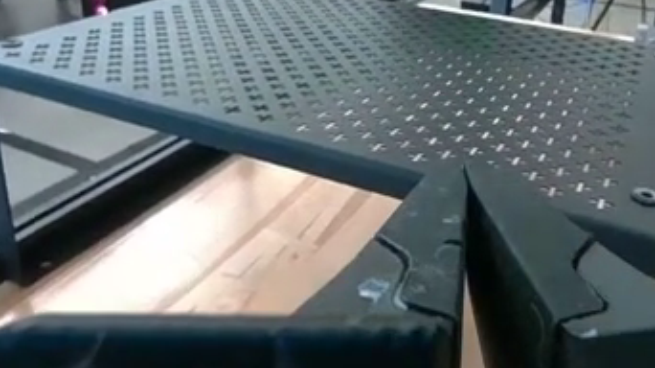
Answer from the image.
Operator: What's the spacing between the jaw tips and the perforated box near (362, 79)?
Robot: That's about 190 mm.
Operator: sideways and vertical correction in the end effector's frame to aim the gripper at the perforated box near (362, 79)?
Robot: Move the gripper 31 mm left and 38 mm down.
